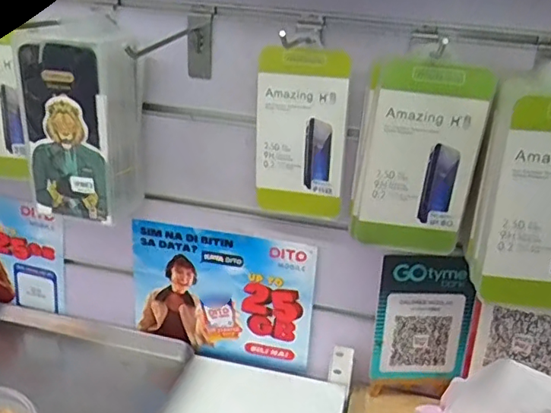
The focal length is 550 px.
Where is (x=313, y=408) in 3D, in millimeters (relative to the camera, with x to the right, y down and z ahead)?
(42, 225, 616)

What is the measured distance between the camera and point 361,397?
0.620 meters

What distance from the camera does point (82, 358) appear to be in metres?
0.708

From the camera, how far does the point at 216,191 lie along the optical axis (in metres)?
0.607

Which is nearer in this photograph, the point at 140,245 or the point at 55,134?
the point at 55,134

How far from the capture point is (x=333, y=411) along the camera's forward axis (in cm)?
60.8

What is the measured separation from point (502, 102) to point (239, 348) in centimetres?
40.9

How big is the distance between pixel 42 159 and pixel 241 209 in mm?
206

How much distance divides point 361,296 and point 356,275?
2.9 centimetres

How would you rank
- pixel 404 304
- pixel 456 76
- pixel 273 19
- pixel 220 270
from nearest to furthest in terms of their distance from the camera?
pixel 456 76 → pixel 273 19 → pixel 404 304 → pixel 220 270

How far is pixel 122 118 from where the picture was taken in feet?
1.778

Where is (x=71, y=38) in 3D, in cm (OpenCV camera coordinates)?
(-18.3, -15.1, 49.6)

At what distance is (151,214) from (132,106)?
136mm

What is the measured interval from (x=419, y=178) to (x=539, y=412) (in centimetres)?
21.5

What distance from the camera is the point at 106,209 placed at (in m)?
0.540

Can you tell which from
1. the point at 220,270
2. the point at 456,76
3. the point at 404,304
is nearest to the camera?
the point at 456,76

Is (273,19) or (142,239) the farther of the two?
(142,239)

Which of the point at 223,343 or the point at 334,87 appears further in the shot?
the point at 223,343

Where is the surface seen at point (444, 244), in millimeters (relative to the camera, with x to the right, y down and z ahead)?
(153, 34, 500)

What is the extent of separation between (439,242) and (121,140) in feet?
1.038

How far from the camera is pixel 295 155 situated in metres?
0.557

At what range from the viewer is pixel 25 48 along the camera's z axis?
1.660ft

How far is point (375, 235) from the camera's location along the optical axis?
50.2 centimetres
